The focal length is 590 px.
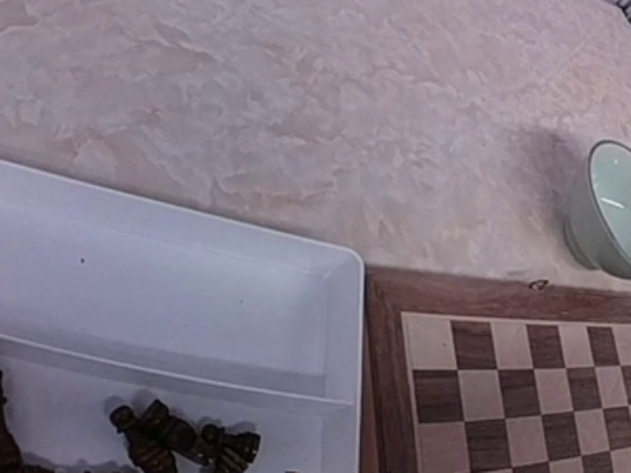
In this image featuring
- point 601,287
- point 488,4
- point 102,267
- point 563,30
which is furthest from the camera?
point 563,30

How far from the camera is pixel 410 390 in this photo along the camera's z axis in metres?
0.304

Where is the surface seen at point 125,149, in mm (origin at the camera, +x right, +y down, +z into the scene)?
(-109, -49, 323)

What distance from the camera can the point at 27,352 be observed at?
9.60 inches

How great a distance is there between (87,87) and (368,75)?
0.208m

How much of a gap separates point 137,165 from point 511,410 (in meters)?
0.260

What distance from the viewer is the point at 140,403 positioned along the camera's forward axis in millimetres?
265

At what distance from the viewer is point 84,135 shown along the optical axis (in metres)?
0.315

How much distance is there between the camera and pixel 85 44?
341mm

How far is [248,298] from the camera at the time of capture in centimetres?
31.2

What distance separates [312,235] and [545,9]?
1.526ft

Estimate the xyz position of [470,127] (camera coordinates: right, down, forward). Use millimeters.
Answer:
(124, -87, 457)

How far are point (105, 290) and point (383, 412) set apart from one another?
6.04 inches

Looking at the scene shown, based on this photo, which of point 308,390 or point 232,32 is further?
point 232,32

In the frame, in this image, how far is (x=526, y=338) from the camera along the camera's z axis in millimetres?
353

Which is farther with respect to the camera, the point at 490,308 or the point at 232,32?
the point at 232,32

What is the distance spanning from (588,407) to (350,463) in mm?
183

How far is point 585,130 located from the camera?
536 millimetres

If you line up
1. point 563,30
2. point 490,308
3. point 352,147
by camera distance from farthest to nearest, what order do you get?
point 563,30
point 352,147
point 490,308

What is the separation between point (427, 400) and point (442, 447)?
0.088 feet

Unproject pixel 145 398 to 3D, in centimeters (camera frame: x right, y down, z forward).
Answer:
(-8.1, 7.8, 26.8)

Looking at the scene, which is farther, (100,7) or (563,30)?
(563,30)

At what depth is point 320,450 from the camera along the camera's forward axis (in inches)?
11.33
